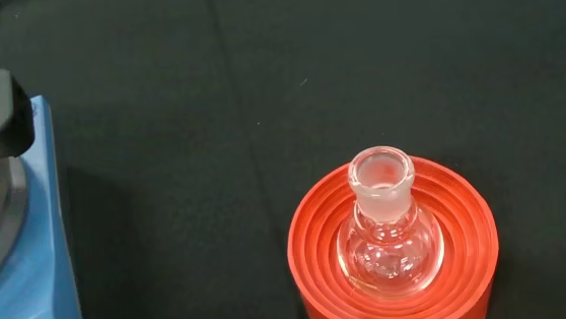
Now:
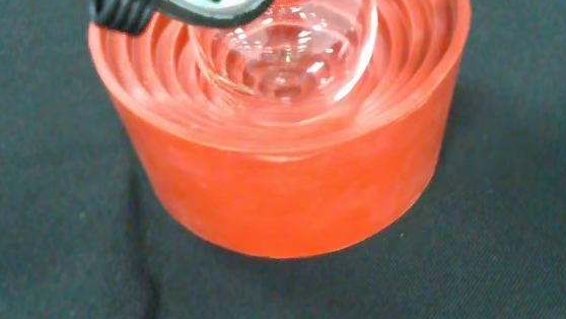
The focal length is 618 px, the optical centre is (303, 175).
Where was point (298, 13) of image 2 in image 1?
[398, 249]
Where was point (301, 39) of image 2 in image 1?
[402, 261]
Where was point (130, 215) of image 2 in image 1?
out of view
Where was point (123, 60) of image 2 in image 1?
[305, 273]
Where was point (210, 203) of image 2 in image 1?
out of view
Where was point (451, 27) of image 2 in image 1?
[488, 254]
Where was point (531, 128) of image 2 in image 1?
[548, 287]
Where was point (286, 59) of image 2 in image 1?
[394, 270]
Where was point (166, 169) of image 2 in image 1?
out of view
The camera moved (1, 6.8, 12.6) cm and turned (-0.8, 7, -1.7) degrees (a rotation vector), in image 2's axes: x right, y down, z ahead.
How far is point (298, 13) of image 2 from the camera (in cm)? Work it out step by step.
Match in image 1: (398, 249)
Lens distortion: small
Without the rotation = (398, 249) rotated by (0.8, -7, 1.7) degrees = (320, 241)
Shift in y = 241 - 13 = 228 px
Pixels from centre = 241 - 175 = 66 px
Depth = (focal length · move down - pixels from centre · move ahead) / shift = (618 · 6.8 - 66 · 12.6) / 228 = (4202.4 - 831.6) / 228 = 3370.8 / 228 = 14.8 cm
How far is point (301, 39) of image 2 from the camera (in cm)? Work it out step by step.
Match in image 1: (402, 261)
Lens distortion: small
Without the rotation = (402, 261) rotated by (0.8, -7, 1.7) degrees = (323, 253)
Shift in y = 253 - 39 = 214 px
Pixels from centre = 253 - 175 = 78 px
Depth = (focal length · move down - pixels from centre · move ahead) / shift = (618 · 6.8 - 78 · 12.6) / 214 = (4202.4 - 982.8) / 214 = 3219.6 / 214 = 15.0 cm
